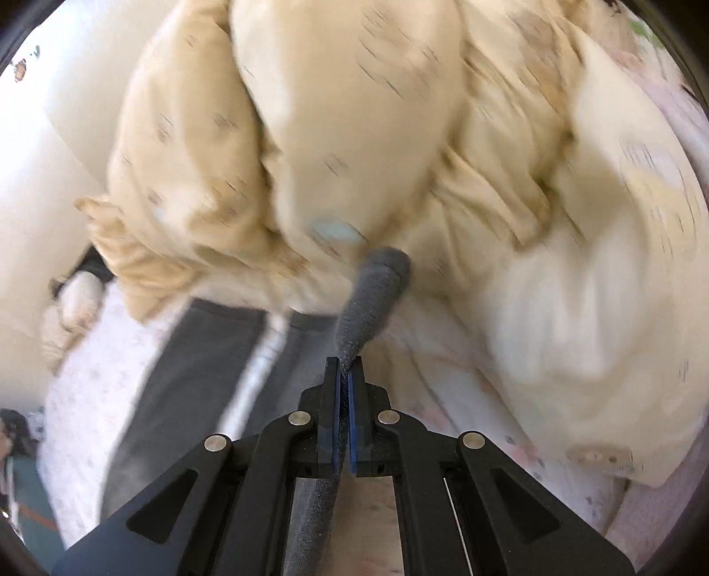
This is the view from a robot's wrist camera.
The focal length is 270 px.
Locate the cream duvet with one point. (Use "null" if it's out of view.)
column 355, row 133
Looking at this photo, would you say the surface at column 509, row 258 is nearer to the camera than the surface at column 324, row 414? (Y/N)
N
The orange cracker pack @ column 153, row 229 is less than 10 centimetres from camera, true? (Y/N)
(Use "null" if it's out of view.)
null
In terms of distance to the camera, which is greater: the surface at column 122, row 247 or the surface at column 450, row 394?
surface at column 122, row 247
